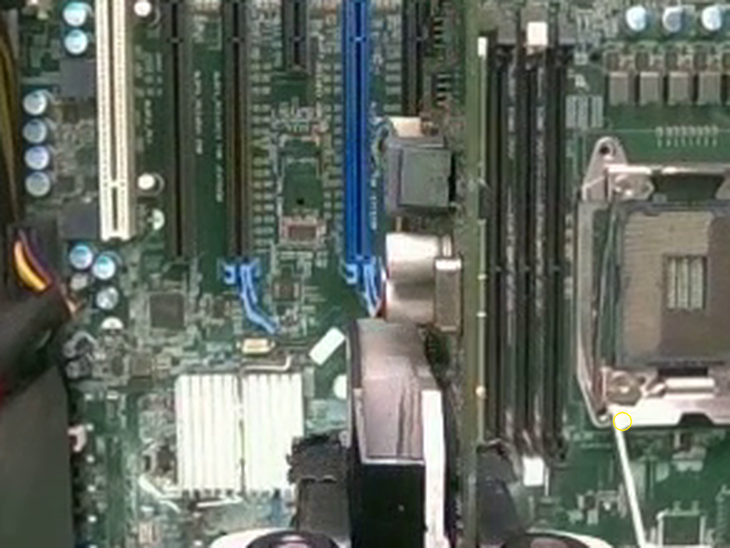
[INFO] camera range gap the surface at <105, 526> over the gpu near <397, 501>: 23.3 centimetres
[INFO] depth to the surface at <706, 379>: 35.3 centimetres
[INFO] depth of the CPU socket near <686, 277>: 34.9 centimetres
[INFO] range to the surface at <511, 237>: 34.3 centimetres
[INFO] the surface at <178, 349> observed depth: 34.5 centimetres
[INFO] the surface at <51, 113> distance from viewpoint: 32.9 centimetres
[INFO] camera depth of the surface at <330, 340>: 34.7 centimetres
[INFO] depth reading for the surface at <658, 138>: 34.2 centimetres
